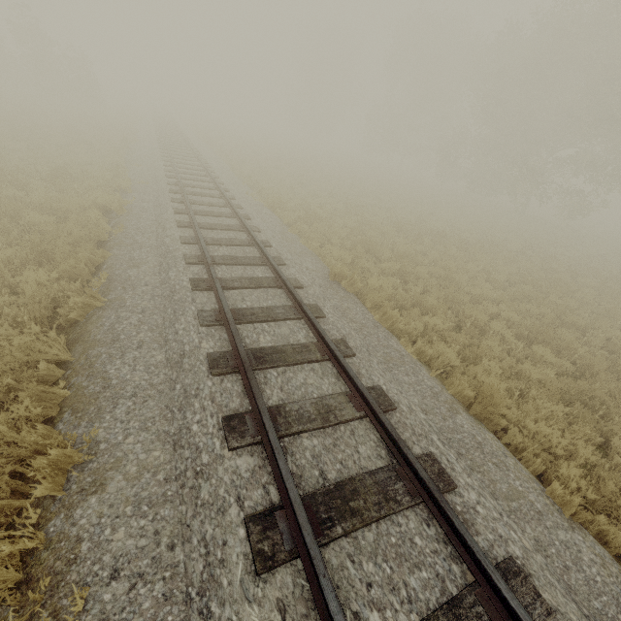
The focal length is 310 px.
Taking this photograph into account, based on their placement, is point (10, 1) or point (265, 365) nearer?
point (265, 365)

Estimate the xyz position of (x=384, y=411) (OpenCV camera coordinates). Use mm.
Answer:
(1093, 1492, 4570)

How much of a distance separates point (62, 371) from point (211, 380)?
229 cm

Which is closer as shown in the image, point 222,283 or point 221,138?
point 222,283

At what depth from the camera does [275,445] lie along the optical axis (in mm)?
3514

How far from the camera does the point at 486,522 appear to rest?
3.52 m

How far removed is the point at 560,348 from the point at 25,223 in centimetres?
1450

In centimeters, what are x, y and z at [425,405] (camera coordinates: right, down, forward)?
(190, 156, 513)

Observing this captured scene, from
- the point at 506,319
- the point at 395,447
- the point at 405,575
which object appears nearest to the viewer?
the point at 405,575

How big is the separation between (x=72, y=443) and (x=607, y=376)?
34.5 ft

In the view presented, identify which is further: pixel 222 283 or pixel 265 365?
pixel 222 283

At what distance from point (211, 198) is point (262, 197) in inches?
146

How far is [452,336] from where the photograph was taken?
712 cm

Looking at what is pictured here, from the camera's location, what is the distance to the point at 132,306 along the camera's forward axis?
5.74 meters

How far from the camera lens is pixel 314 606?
2604 millimetres

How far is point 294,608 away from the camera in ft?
8.41

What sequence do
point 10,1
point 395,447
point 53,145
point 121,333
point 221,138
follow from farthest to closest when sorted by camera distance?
point 10,1 > point 221,138 > point 53,145 > point 121,333 > point 395,447

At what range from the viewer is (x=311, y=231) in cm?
1245

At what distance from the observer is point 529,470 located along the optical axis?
4777 mm

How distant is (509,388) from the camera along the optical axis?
659 cm

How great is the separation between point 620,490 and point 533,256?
13585mm
